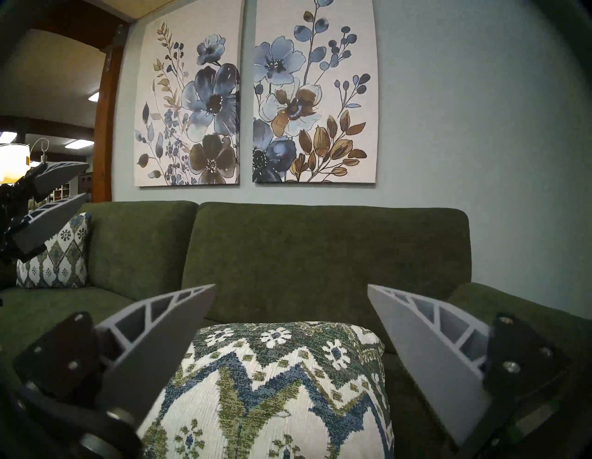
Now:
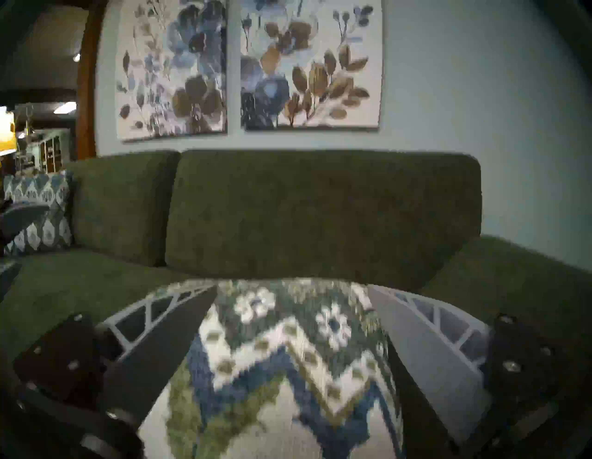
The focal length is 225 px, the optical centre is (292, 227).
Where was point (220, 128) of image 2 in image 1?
[234, 181]
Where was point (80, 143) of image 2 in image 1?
[96, 185]
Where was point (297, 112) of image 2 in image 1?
[303, 169]
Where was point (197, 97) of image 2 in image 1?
[213, 153]
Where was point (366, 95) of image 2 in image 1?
[364, 156]
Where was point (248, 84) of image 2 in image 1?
[260, 144]
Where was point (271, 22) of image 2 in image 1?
[280, 89]
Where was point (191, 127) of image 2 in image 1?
[206, 179]
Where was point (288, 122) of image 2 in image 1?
[295, 178]
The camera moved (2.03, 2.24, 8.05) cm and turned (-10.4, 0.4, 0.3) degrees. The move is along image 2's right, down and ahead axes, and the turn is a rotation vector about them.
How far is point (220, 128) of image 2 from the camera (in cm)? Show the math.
In image 1: (234, 181)
Lens distortion: small
With the camera's turn undone = (234, 181) rotated by (10.4, -0.4, -0.3) degrees = (229, 137)
Parallax in x = 229 - 220 = 9 px, too small to triangulate
Estimated depth ≈ 106.0 cm
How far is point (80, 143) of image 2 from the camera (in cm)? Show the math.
In image 1: (96, 185)
Lens distortion: too large to triangulate
Estimated depth ≈ 132.9 cm
